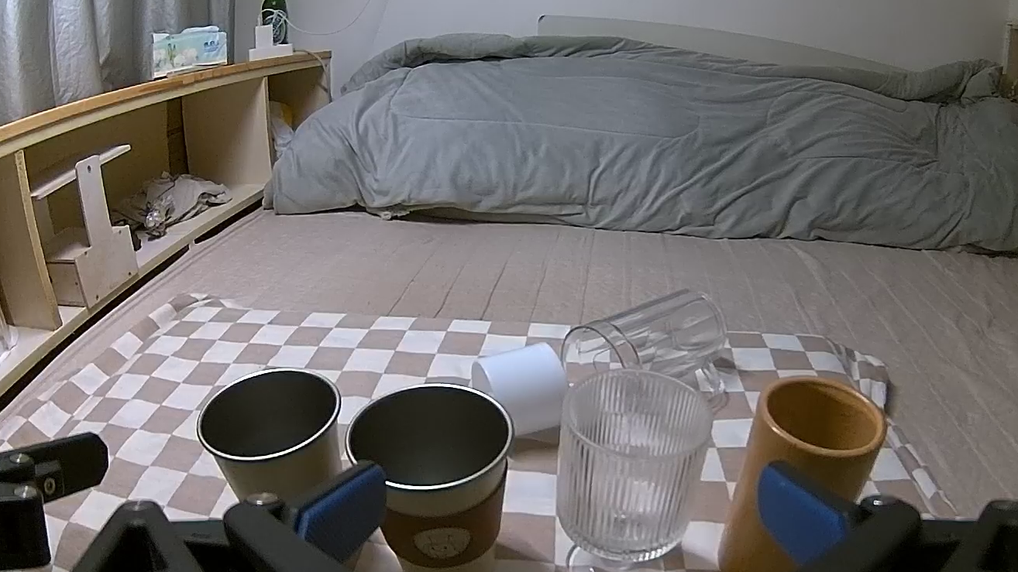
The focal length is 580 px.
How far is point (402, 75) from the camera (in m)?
1.183
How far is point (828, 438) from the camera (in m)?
0.305
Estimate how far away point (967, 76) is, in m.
1.271
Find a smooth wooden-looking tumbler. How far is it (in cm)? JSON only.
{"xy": [825, 427], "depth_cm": 30.5}
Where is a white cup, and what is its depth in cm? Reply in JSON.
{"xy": [527, 381], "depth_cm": 41.0}
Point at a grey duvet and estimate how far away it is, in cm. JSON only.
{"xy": [613, 134], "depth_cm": 111.7}
